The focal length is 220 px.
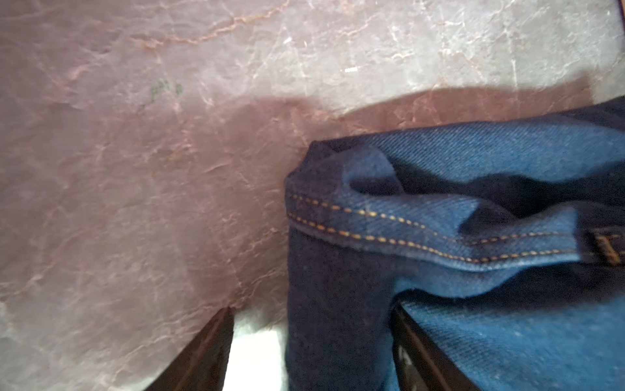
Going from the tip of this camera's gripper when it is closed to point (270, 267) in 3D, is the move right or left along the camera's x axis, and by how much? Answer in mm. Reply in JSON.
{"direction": "left", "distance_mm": 18}

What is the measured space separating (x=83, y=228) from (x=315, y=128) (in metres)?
0.101

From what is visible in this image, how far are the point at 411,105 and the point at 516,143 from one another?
4.8cm

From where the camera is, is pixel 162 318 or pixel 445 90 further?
pixel 445 90

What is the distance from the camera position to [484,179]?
102mm

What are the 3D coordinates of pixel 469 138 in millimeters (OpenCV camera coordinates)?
(71, -23, 97)

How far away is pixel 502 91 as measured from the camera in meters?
0.131

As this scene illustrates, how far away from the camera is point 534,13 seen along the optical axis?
13.4 cm

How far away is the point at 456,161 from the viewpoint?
99 millimetres

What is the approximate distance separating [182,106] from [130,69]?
22mm

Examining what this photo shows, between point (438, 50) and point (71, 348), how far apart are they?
21.0 centimetres

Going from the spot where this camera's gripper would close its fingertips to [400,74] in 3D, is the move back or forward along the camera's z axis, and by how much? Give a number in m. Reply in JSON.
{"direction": "forward", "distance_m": 0.020}

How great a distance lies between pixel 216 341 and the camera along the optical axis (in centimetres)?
7.9

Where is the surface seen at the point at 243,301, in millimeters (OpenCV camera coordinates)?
(-31, 46, 100)

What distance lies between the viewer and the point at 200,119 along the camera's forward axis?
0.092 m

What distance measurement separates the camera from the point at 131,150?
0.285ft

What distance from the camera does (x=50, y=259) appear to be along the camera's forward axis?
0.082 m

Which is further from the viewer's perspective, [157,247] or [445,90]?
[445,90]

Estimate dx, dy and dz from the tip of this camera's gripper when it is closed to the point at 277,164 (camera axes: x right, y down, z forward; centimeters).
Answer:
(-1.5, -6.4, 0.7)

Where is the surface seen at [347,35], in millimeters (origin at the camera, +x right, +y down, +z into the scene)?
(18, -72, 106)

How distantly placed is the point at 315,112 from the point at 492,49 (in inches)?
4.53

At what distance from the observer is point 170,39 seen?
0.088 metres

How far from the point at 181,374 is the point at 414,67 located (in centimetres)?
15.3

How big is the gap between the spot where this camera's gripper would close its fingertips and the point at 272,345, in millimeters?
25
